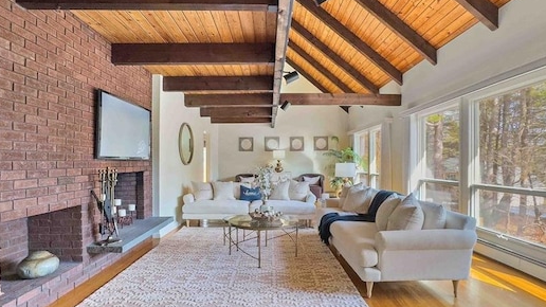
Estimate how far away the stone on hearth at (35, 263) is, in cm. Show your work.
Edge pixels: (16, 269), (59, 259)
Physical size ~ 36.9 cm
Apparent size = sqrt((59 - 16)**2 + (269 - 259)**2) = 44 px
Focal length ~ 320 px
Distance from the camera = focal length * physical size / apparent size = 320 * 36.9 / 44 = 268.4 cm
